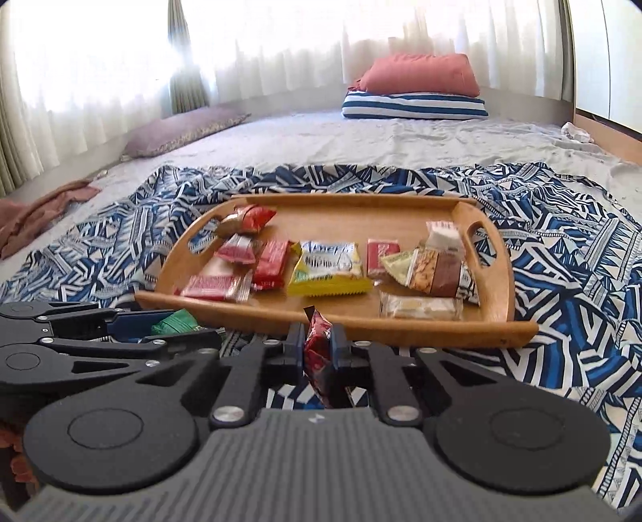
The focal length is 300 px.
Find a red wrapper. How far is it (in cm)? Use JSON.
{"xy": [268, 274], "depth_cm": 28.6}
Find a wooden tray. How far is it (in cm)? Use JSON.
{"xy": [357, 218], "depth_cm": 39.9}
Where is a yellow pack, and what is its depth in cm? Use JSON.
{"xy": [328, 269], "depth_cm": 28.4}
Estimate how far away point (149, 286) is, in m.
0.312
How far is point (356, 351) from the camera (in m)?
0.099
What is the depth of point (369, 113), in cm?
115.3
